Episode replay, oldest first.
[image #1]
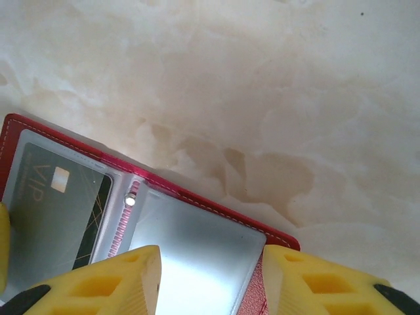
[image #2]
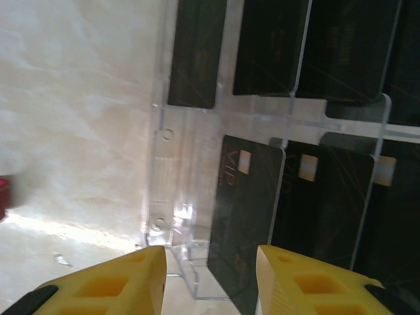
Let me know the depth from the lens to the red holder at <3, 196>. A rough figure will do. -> Approximately 6 inches.
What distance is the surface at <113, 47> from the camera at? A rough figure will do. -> About 6 inches from the camera.
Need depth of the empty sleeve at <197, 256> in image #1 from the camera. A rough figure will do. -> 5 inches, roughly.
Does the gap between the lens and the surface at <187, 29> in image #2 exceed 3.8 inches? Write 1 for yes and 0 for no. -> 1
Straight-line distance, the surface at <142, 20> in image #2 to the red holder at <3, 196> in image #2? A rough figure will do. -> They're about 5 inches apart.
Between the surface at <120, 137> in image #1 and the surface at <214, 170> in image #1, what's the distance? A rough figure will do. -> I get 2 inches.
